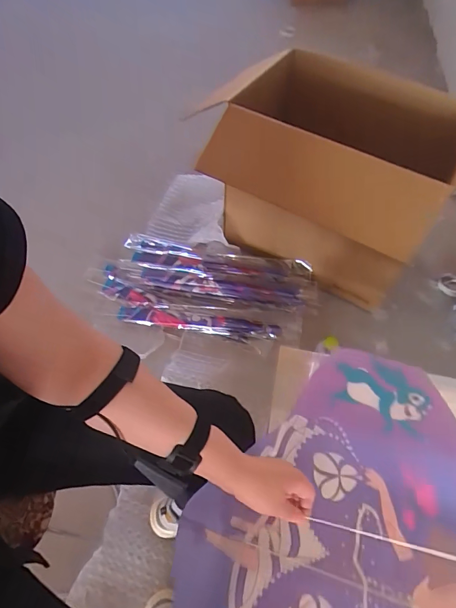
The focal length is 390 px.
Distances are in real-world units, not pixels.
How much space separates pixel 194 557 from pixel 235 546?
57 millimetres

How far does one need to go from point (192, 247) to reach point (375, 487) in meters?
0.937

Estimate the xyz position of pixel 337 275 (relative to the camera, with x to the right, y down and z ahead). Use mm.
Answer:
(337, -88, 1209)

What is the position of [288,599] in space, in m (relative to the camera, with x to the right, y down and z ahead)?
(0.077, 0.374, 0.498)

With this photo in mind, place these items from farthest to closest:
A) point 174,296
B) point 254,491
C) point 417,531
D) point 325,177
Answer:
1. point 174,296
2. point 325,177
3. point 417,531
4. point 254,491

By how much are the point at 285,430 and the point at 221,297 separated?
67.1 cm

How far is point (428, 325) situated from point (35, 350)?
119.9 cm

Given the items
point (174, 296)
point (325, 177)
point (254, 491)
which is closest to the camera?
point (254, 491)

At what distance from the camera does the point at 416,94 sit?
1.117m

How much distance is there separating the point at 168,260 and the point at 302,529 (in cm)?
94.2

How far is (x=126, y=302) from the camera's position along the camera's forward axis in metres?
1.251

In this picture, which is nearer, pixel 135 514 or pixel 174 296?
pixel 135 514

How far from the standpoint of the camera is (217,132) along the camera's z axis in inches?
43.91

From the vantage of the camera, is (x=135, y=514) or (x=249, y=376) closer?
(x=135, y=514)

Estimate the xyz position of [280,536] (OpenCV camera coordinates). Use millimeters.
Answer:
(71, 315, 531)

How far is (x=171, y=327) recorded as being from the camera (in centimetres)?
119.9

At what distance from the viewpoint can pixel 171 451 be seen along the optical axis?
17.14 inches

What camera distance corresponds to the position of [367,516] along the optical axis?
0.551 metres

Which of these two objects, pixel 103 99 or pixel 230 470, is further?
pixel 103 99

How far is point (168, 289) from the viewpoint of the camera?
4.103ft

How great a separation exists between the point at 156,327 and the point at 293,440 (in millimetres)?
688

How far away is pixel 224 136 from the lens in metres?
1.111

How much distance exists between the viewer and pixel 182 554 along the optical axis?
518 mm
